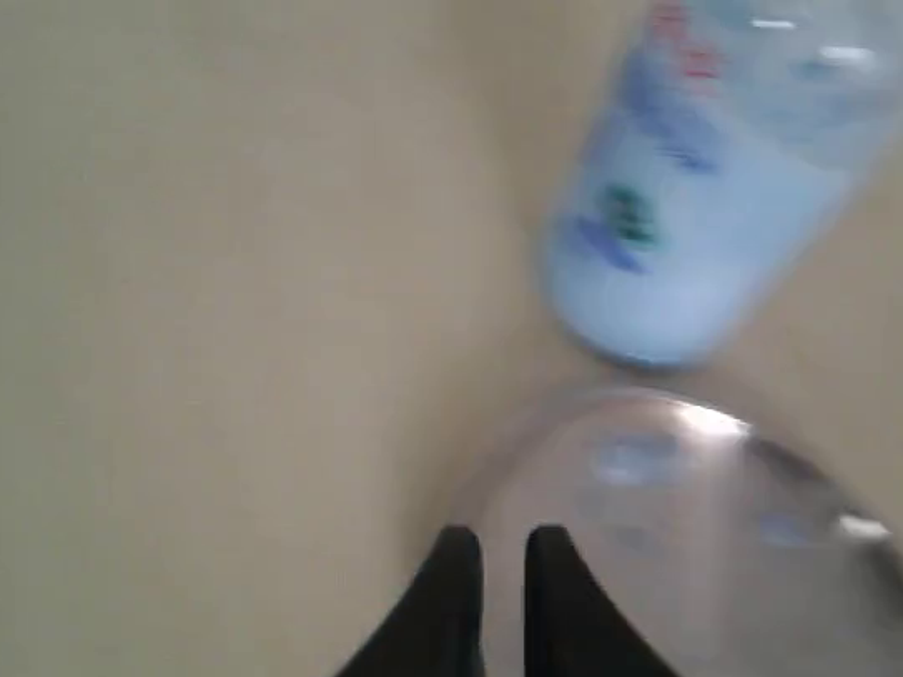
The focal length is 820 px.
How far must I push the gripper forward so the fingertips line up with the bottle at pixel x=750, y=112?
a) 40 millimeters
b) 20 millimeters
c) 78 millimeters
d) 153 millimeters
d
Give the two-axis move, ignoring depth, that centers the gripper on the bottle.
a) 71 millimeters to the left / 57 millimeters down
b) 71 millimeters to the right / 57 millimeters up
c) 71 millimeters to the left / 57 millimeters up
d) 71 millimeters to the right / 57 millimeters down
b
